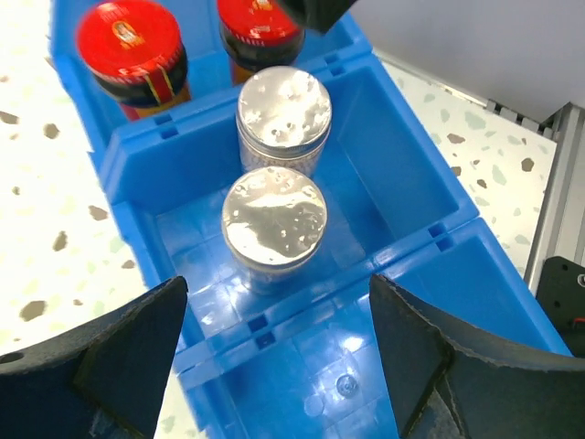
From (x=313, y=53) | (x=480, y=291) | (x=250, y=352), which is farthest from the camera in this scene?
(x=313, y=53)

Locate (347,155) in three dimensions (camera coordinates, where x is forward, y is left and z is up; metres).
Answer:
(0.374, -0.052, 0.071)

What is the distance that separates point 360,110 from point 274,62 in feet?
0.300

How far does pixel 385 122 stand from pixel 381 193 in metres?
0.076

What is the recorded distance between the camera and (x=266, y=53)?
255 mm

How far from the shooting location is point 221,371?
0.204 m

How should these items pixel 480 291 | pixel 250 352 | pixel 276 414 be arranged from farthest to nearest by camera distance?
pixel 276 414 > pixel 480 291 > pixel 250 352

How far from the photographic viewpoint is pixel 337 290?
0.736 ft

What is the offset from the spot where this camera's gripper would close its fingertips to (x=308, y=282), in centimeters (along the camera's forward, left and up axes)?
(18.5, -1.8, -3.1)

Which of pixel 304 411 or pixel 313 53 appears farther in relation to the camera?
pixel 313 53

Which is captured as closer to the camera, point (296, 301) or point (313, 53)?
point (296, 301)

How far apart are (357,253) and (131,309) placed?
0.866 feet

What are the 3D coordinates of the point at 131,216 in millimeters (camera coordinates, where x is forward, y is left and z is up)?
(280, 132, 5)

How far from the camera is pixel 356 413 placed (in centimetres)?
30.5

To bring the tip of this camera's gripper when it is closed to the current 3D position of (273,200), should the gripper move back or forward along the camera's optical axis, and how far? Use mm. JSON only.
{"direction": "forward", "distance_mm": 46}

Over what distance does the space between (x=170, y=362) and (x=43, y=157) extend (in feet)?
1.042

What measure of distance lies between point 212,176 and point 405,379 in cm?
25.4

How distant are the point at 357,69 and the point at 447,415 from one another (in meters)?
0.257

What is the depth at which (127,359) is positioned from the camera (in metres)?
0.094

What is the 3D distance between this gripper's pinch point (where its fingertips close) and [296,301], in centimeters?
7.6

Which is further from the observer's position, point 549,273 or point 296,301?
point 549,273

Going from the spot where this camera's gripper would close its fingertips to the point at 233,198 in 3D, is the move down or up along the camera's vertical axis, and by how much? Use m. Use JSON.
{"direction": "up", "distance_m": 0.038}

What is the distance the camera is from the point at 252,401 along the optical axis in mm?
299

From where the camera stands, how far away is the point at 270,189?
19.6cm

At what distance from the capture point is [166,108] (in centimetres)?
26.3

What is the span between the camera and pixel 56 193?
33.5 cm

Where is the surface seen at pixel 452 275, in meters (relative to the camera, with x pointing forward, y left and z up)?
(0.290, -0.126, -0.044)
